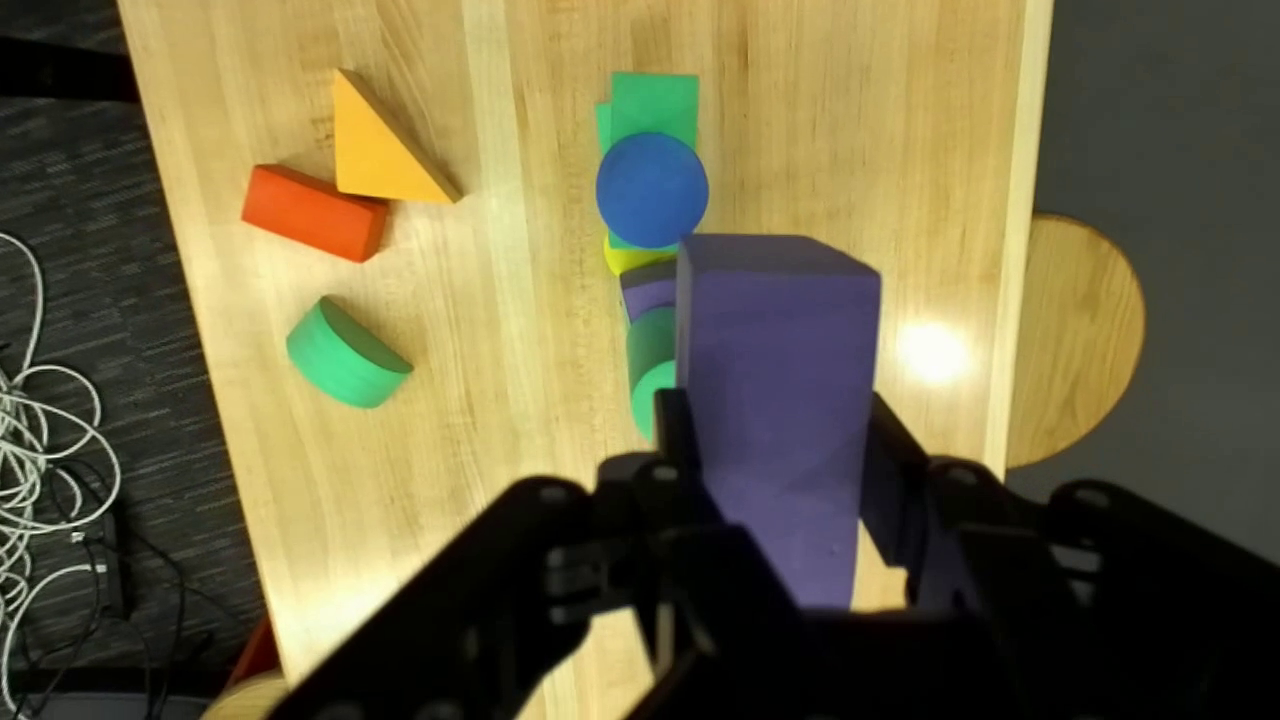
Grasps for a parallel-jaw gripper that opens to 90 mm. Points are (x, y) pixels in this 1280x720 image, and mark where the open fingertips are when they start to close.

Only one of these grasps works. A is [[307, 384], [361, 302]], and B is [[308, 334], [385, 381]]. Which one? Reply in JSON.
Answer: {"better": "A", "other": "too_narrow"}

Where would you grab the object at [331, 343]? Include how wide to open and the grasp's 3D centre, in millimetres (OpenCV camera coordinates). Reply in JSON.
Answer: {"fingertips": [[296, 311], [401, 394]], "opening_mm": 90, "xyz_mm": [-203, -5, 515]}

